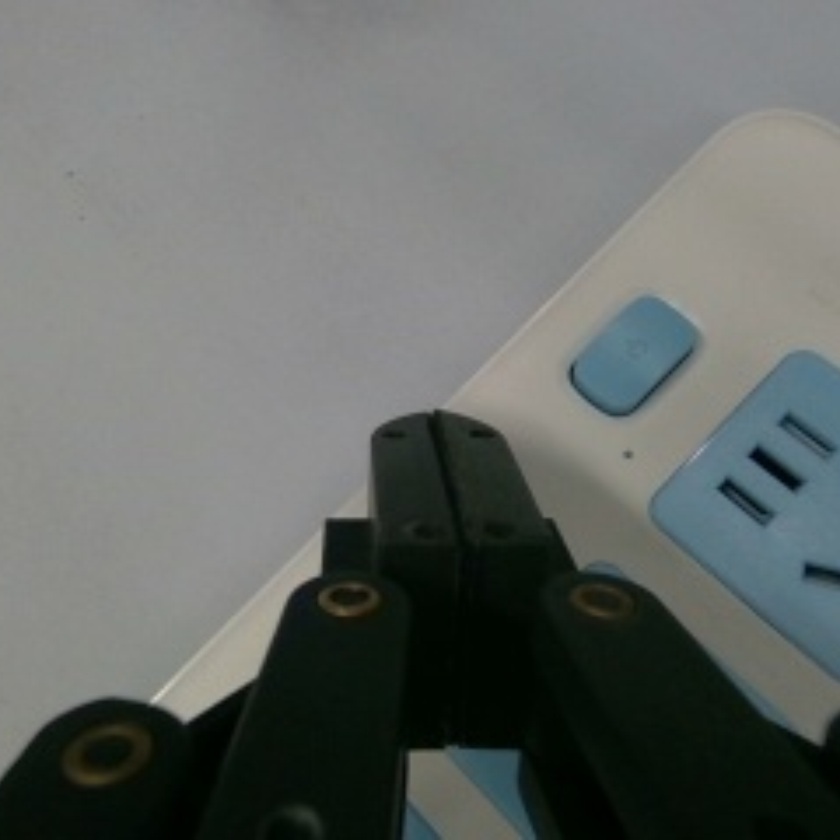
Accounting for perspective, the smaller of the blue socket and the blue switch button is the blue switch button.
For it to be horizontally centred in the picture, the blue socket would have to travel to the left.
the on-screen vertical direction for getting the blue switch button to the blue socket is down
To reach the blue switch button, the blue socket would have to move horizontally in the image, toward the left.
